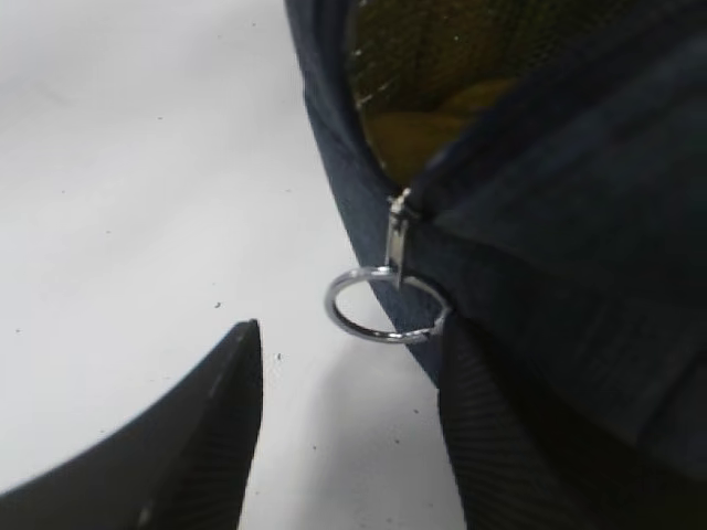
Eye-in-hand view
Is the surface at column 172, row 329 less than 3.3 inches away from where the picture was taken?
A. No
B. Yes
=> A
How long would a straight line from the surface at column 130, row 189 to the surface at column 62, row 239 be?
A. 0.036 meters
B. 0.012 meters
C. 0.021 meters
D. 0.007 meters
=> A
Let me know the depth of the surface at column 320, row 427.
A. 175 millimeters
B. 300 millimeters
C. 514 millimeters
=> A
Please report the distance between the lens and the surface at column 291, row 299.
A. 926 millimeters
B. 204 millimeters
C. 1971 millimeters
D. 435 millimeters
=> B
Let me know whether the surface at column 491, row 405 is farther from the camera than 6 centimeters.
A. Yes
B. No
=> A
